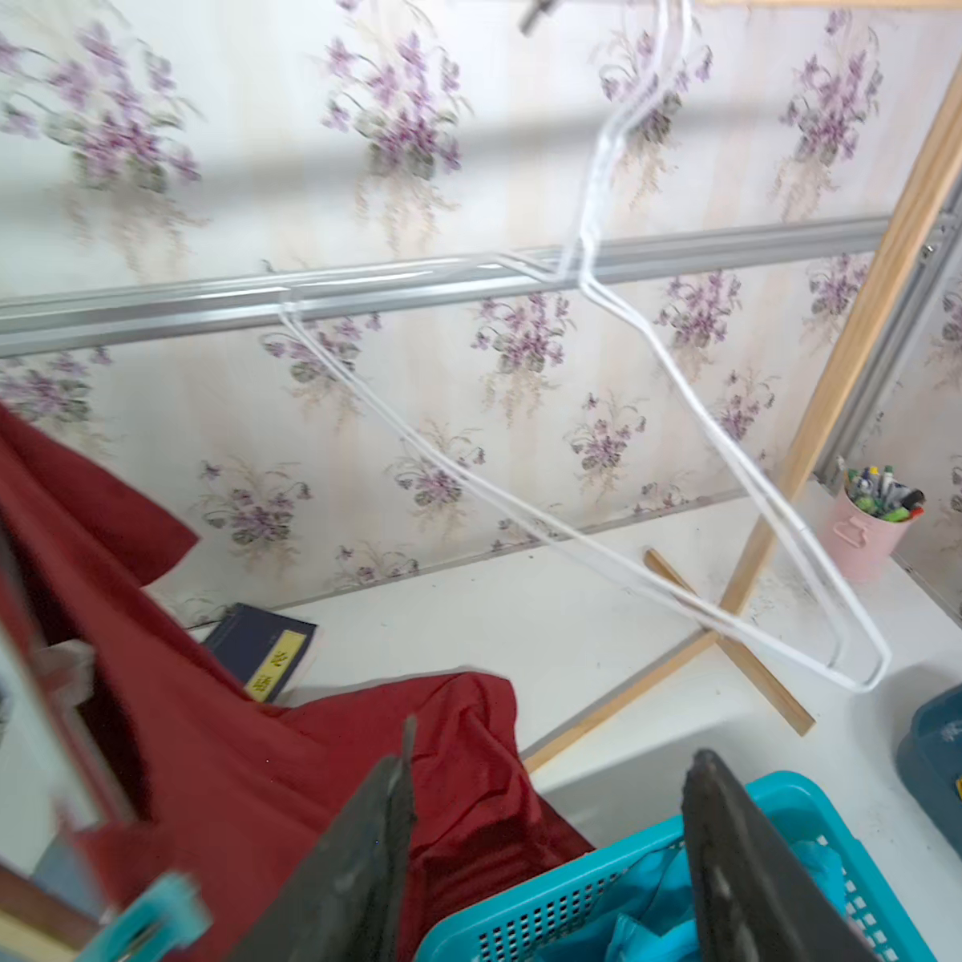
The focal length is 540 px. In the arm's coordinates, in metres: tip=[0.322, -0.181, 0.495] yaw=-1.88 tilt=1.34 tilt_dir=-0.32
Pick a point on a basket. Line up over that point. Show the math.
Basket: at (536, 913)
Going straight down, the gripper lands: below the image
Gap right in the image ≈ 0.009 m
Gap up in the image ≈ 0.069 m
Image right, in the arm's axes = (cos(yaw), sin(yaw)) = (cos(-1.88), sin(-1.88)) = (-0.304, -0.953)
Image up, in the arm's axes = (-sin(yaw), cos(yaw)) = (0.953, -0.304)
Move = gap right * image right + gap up * image up = 0.009 * (-0.304, -0.953) + 0.069 * (0.953, -0.304) = (0.063, -0.030) m
Target = tip + move = (0.322, -0.181) + (0.063, -0.030) = (0.385, -0.211) m
Distance to move = sqrt(0.063^2 + (-0.030)^2) = 0.070 m
Already lined up (within 0.02 m)? 0.070 >= 0.02, so no
